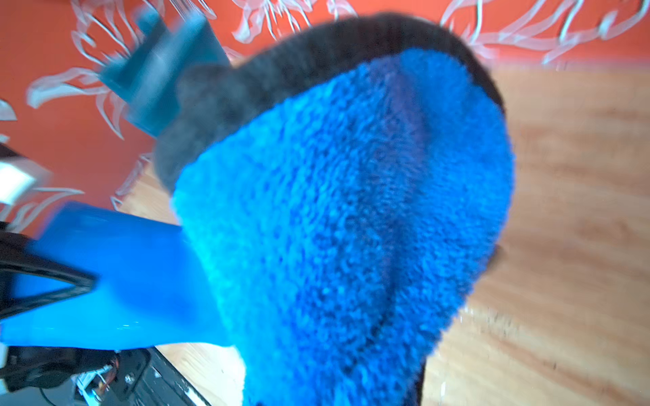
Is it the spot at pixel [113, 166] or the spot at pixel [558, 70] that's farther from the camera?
spot at pixel [113, 166]
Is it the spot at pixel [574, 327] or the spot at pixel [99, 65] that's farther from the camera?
spot at pixel [99, 65]
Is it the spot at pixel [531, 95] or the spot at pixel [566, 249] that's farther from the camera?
spot at pixel [531, 95]
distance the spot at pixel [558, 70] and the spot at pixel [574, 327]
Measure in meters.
0.399
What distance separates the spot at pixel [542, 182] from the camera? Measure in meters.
0.340
